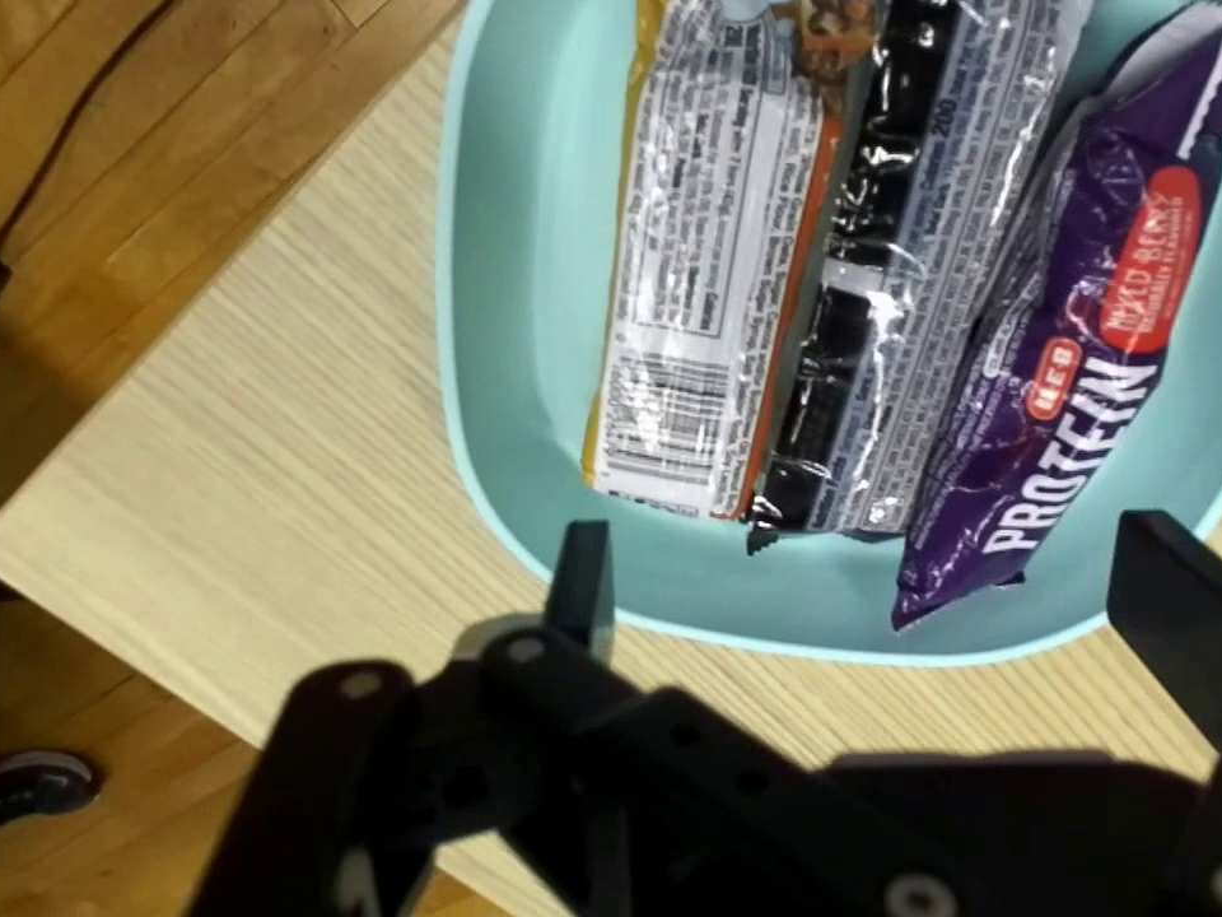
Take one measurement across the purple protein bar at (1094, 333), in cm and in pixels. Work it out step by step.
Real size: about 3.8 cm
Endpoints: (994, 281), (1161, 368)
Size in pixels = sqrt((1161 - 994)^2 + (368 - 281)^2) = 188 px
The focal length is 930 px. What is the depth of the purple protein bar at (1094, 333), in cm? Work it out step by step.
Distance from the camera = focal length * real size / size in pixels = 930 * 3.8 / 188 = 18.8 cm
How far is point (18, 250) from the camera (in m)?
1.010
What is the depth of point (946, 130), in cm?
18.7
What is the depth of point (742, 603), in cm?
26.4
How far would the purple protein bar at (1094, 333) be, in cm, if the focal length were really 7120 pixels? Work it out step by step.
Distance from the camera = focal length * real size / size in pixels = 7120 * 3.8 / 188 = 143.9 cm
